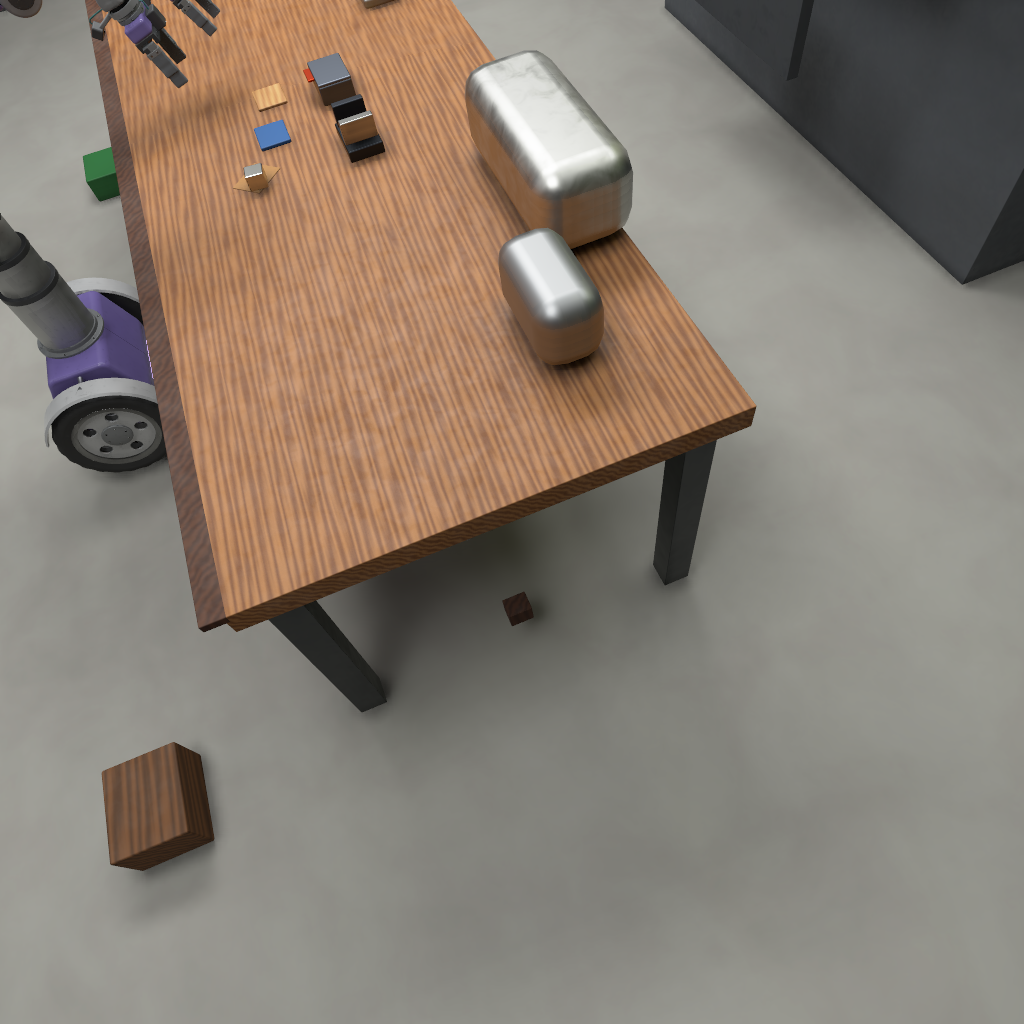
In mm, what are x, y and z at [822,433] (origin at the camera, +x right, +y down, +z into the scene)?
(911, -230, 2202)

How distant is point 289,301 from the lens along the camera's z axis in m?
1.622

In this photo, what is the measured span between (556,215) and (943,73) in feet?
5.059

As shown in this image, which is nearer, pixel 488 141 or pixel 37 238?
pixel 488 141

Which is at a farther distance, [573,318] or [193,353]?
[193,353]

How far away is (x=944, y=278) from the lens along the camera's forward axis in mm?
2454

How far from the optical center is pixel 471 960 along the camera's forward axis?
1.619 m

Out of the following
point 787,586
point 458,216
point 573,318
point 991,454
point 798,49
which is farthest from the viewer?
point 798,49

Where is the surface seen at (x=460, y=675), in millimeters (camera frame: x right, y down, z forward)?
(-134, 424, 1946)

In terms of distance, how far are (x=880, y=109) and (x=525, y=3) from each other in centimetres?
198.0

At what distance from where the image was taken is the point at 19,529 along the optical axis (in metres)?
2.342

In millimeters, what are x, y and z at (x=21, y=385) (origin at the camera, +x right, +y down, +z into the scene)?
(-1742, -449, 2666)

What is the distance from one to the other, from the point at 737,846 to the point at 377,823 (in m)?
0.830

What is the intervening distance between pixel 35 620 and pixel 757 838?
2.030 m

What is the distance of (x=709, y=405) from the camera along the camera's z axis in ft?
4.466

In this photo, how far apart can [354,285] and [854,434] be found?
1477 mm

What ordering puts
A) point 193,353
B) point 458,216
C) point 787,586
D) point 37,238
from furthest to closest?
point 37,238 → point 787,586 → point 458,216 → point 193,353

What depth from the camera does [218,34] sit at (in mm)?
2250

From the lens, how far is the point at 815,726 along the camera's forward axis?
178.7cm

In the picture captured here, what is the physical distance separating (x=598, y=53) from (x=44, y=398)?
2.699 m

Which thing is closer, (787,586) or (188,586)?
(787,586)

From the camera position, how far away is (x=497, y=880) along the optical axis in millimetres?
1693

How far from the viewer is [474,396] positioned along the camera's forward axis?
1431 millimetres
